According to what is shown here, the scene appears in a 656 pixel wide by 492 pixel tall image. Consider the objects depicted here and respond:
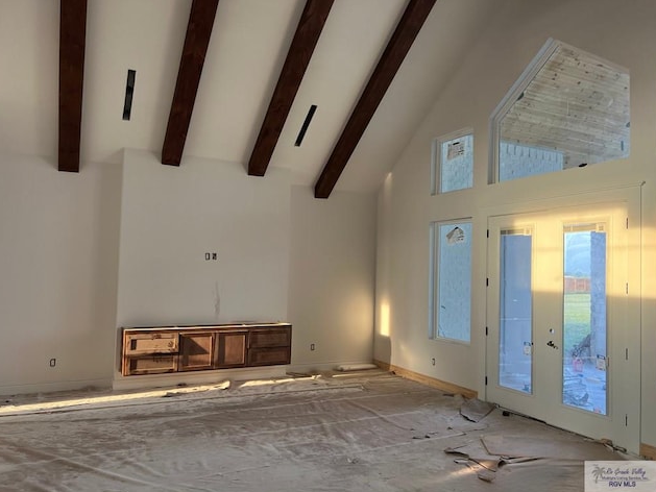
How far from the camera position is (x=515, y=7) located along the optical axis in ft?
17.9

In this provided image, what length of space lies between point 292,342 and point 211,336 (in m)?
1.49

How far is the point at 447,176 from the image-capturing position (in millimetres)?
6461

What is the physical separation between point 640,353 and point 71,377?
5.96 m

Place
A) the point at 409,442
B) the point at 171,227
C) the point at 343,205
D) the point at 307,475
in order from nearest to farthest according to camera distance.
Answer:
1. the point at 307,475
2. the point at 409,442
3. the point at 171,227
4. the point at 343,205

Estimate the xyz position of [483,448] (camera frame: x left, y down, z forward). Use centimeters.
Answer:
(-130, 170, 412)

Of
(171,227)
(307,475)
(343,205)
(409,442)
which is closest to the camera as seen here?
(307,475)

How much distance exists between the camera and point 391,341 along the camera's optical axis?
23.7 feet

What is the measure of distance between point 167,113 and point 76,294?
2.42m

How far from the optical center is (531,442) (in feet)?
14.0

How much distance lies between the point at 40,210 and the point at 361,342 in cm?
470

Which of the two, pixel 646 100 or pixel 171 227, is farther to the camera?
pixel 171 227

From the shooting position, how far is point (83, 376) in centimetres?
594

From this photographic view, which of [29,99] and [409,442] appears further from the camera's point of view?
[29,99]

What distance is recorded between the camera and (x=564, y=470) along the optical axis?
3.70m

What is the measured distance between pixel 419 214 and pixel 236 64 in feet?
10.0

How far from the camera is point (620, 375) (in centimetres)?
413

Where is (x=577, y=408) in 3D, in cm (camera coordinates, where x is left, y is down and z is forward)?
(-228, 149, 450)

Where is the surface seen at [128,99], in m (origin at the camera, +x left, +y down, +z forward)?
(2.22, -1.63, 5.49)

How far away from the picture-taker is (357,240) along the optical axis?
7617 millimetres

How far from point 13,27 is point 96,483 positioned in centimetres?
409

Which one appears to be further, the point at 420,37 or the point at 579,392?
the point at 420,37

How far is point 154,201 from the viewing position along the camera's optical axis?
608cm
